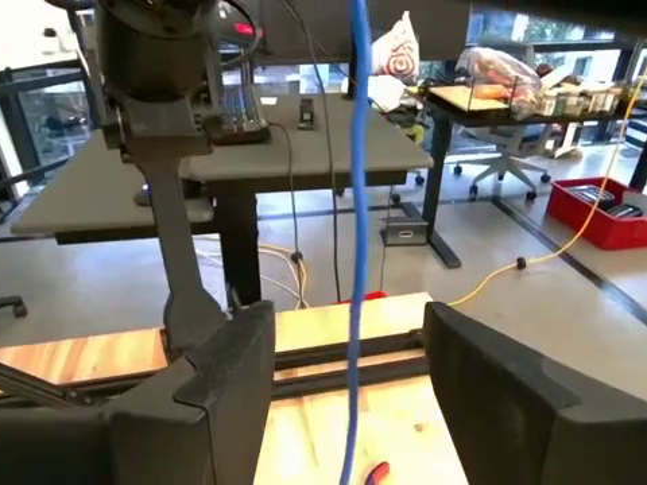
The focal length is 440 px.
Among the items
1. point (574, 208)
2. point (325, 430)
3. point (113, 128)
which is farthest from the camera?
point (574, 208)

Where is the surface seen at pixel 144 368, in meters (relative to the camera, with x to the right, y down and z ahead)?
(-0.269, 0.189, 0.643)

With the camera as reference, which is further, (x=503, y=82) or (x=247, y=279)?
(x=503, y=82)

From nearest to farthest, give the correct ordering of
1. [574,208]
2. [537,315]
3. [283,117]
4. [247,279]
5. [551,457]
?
1. [551,457]
2. [247,279]
3. [283,117]
4. [537,315]
5. [574,208]

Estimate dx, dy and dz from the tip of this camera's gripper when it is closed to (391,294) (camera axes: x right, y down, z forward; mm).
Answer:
(315, 228, 1977)

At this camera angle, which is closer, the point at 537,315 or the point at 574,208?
the point at 537,315

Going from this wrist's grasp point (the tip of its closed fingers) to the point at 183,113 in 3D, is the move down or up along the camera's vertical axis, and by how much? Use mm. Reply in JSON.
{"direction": "up", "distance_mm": 97}

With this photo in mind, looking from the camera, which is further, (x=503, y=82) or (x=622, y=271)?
(x=622, y=271)

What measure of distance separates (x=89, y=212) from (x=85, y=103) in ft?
8.183

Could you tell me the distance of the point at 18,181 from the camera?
2.586m

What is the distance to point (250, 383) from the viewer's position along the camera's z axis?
7.8cm

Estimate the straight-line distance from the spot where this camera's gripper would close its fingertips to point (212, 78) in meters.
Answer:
0.212

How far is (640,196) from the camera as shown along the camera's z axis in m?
2.532

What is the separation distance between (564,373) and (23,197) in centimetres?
347.7

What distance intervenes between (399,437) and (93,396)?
16.03 inches

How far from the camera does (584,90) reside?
6.390ft

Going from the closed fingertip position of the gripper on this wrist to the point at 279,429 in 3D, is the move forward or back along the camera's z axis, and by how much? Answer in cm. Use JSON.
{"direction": "forward", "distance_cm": 45.2}

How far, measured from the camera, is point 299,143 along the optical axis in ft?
2.909

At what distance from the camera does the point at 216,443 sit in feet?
0.199

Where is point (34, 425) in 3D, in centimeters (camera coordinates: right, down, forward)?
(-2.3, 1.5, 3.4)

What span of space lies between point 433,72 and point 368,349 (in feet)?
9.185

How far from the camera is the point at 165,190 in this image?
46.3 centimetres

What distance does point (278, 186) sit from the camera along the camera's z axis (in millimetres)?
791

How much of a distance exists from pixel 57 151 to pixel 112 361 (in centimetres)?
288.8

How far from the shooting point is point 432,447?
540 millimetres

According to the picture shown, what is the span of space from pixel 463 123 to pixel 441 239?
2.446ft

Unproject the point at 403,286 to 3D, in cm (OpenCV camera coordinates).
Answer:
(38.9, 21.4, 213.9)
